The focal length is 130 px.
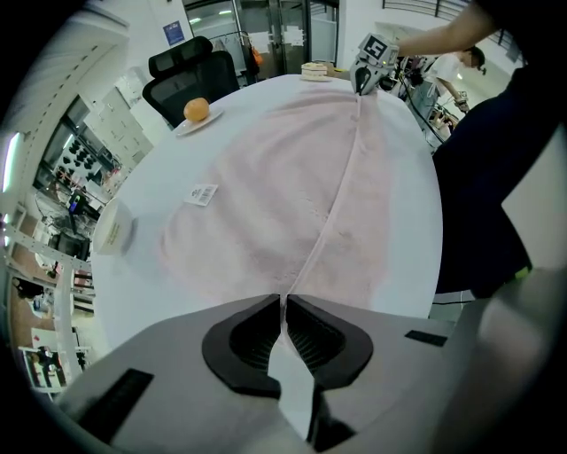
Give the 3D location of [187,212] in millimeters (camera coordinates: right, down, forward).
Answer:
(-129, -20, 157)

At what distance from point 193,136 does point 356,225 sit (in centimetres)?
38.2

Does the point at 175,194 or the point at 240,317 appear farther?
the point at 175,194

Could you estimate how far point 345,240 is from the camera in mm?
126

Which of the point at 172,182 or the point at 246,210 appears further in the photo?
the point at 172,182

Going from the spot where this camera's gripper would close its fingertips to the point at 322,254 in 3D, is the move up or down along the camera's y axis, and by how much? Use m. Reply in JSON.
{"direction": "up", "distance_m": 0.027}

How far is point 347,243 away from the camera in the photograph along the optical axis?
12.5 cm

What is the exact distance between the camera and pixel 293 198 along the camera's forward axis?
0.149 m

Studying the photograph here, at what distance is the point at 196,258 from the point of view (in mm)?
131

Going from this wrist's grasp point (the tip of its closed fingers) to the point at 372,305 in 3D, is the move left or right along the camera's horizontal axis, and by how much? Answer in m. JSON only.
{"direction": "right", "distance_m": 0.075}

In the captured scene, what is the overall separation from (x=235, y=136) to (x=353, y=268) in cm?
28.5

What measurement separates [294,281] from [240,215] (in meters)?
0.090

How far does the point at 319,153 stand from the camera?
6.86 inches

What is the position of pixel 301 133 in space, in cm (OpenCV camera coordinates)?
(3.2, -16.0, 19.8)

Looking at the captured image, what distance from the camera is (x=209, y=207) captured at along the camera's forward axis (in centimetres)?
15.5

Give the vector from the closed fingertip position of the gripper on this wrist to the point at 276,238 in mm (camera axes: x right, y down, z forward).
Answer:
(-14, -42, 22)

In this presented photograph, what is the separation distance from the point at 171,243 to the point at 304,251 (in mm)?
164

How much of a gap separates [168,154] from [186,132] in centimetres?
8.2

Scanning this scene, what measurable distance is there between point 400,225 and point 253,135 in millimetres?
266

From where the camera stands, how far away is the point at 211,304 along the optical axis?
4.39 inches

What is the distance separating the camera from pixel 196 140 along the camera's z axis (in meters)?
0.237

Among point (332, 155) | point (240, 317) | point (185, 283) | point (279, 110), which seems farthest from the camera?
point (279, 110)

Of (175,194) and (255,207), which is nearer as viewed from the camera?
(255,207)

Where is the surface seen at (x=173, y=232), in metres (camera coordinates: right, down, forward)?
(-0.145, 0.007, 0.147)

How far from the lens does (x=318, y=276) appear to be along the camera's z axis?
0.116 m

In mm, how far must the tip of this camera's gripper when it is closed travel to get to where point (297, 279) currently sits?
10

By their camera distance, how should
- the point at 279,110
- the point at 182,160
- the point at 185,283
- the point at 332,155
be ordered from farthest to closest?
1. the point at 279,110
2. the point at 182,160
3. the point at 332,155
4. the point at 185,283
